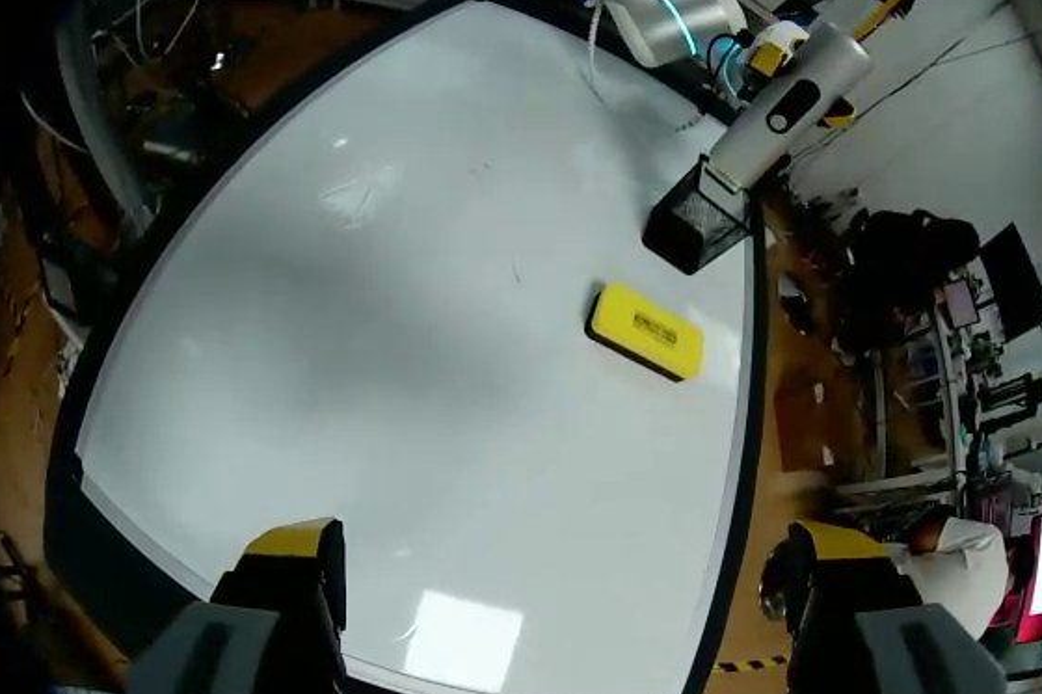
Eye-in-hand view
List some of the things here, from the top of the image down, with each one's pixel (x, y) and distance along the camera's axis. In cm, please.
1. black mesh pen holder: [698, 220]; 34.4 cm
2. yellow whiteboard eraser: [622, 320]; 32.7 cm

